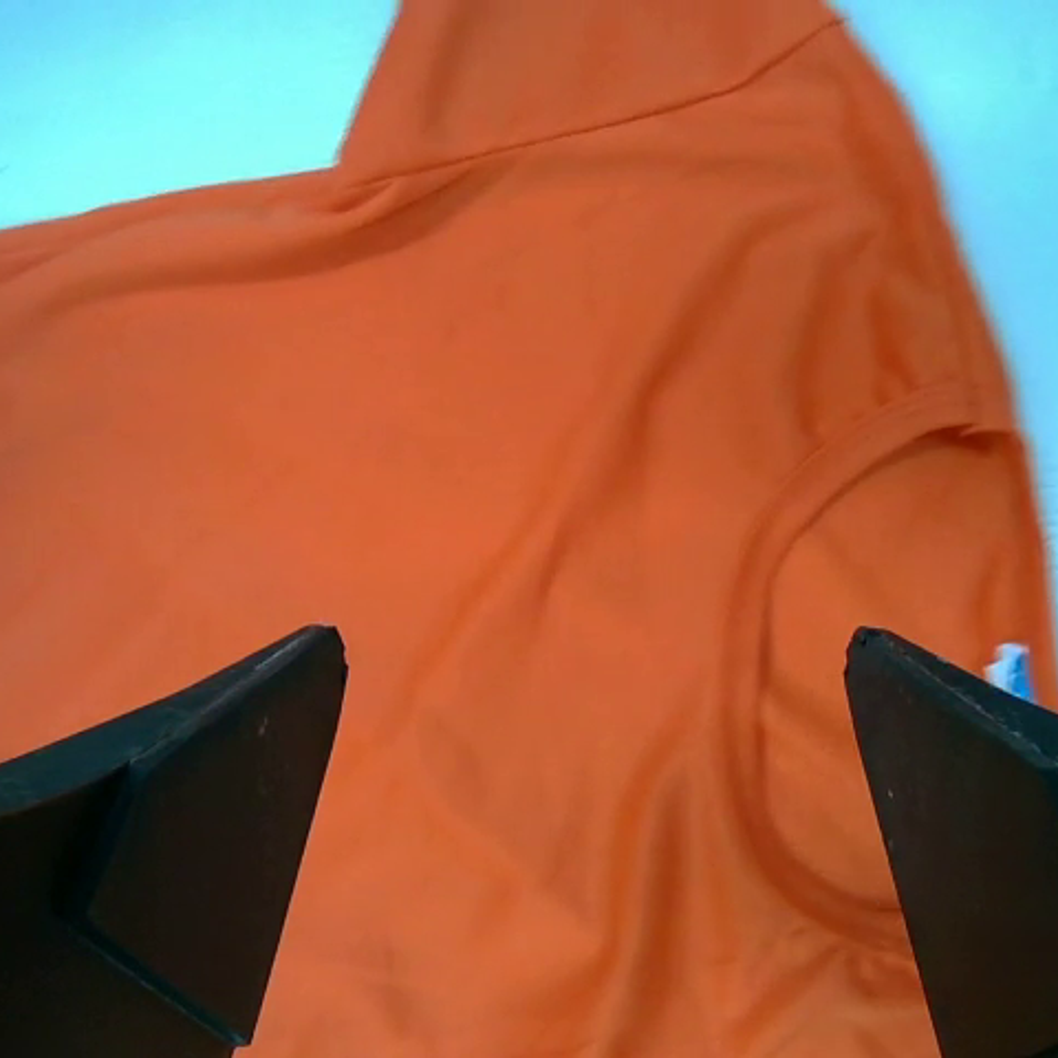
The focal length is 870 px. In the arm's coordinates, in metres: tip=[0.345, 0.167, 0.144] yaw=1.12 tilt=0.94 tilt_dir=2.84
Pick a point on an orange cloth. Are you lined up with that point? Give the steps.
Orange cloth: at (594, 395)
Going straight down, the gripper lands at: (680, 618)
Offset right in the image ≈ -0.029 m
Offset up in the image ≈ 0.076 m
Image right, in the arm's axes = (cos(yaw), sin(yaw)) = (cos(1.12), sin(1.12)) = (0.436, 0.900)
Image up, in the arm's axes = (-sin(yaw), cos(yaw)) = (-0.900, 0.436)
Move = offset right · image right + offset up · image up = -0.029 · (0.436, 0.900) + 0.076 · (-0.900, 0.436) = (-0.081, 0.007) m
Target = tip + move = (0.345, 0.167) + (-0.081, 0.007) = (0.264, 0.174) m
Distance to move = √((-0.081)² + 0.007²) = 0.081 m
Lined up (within 0.02 m)? 0.081 ≥ 0.02, so no
